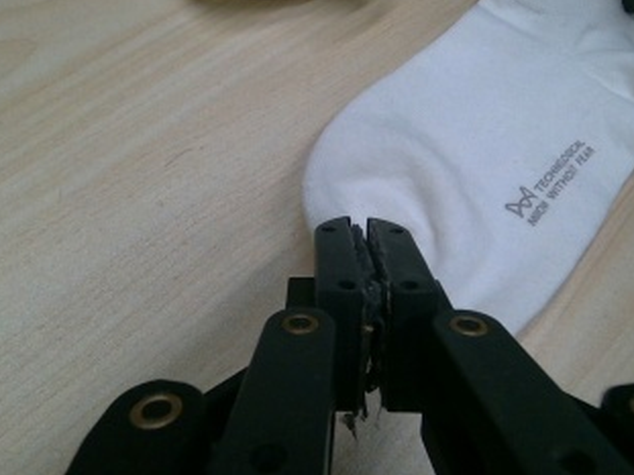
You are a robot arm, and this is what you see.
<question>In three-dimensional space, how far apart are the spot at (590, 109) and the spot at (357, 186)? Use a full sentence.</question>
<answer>Measured in 3D, the distance from the spot at (590, 109) to the spot at (357, 186) is 10.4 cm.</answer>
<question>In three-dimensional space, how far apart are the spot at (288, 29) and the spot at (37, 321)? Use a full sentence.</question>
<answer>Measured in 3D, the distance from the spot at (288, 29) to the spot at (37, 321) is 11.8 cm.</answer>
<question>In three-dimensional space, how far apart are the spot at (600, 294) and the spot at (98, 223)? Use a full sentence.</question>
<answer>Measured in 3D, the distance from the spot at (600, 294) to the spot at (98, 223) is 14.2 cm.</answer>
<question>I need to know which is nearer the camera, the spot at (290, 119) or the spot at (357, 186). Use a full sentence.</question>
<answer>The nearer to the camera, of the spot at (290, 119) and the spot at (357, 186), is the spot at (357, 186).</answer>
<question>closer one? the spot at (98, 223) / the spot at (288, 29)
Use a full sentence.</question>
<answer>Of the spot at (98, 223) and the spot at (288, 29), the lower depth value goes to the spot at (98, 223).</answer>
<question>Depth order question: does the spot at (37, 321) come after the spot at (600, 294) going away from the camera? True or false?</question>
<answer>False.</answer>
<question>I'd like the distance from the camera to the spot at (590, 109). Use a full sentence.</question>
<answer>Looking through the camera, the spot at (590, 109) is about 15.8 cm away.</answer>
